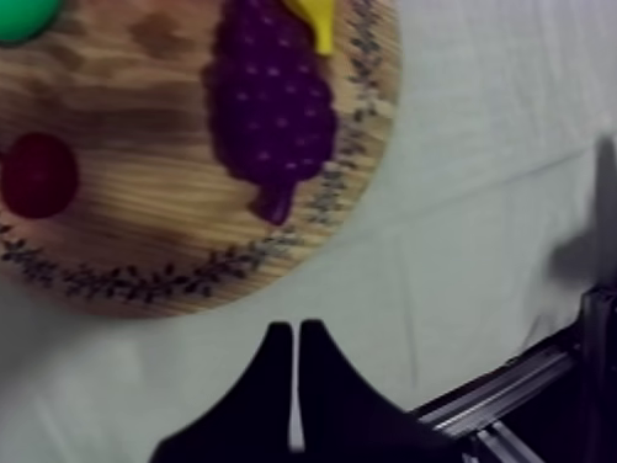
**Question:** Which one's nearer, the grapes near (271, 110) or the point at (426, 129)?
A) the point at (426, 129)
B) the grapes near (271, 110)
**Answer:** B

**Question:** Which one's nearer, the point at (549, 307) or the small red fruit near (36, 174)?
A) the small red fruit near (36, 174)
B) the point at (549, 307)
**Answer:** A

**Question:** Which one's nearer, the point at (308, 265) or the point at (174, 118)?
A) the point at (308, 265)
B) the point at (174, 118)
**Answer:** B

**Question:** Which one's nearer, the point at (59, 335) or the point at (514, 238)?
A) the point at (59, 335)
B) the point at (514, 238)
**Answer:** A

